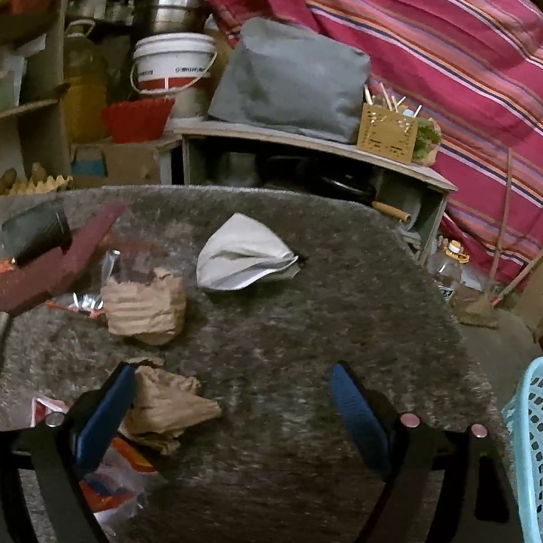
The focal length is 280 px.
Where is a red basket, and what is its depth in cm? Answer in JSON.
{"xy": [136, 119], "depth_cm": 63.5}
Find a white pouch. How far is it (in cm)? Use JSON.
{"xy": [244, 257], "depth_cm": 21.5}
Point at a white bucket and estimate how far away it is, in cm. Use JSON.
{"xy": [174, 61], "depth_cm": 66.5}
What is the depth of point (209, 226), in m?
0.31
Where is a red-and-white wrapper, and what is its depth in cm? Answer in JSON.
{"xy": [114, 481], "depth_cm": 8.5}
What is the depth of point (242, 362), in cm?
17.2
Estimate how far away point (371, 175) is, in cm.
74.1
